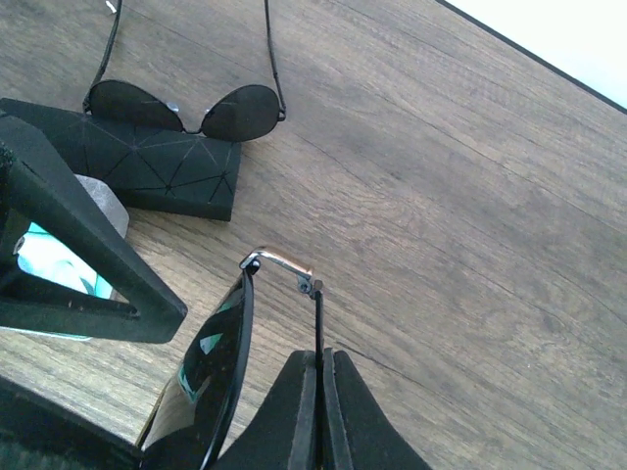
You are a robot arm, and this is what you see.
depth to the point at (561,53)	47.0 cm
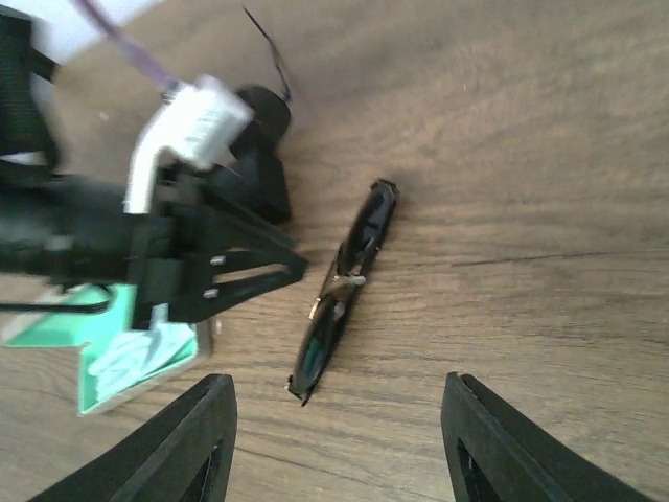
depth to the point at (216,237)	21.7 cm
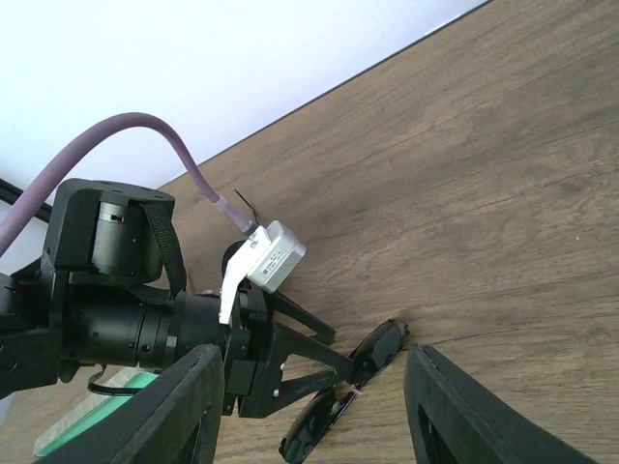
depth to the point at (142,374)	35.2 cm
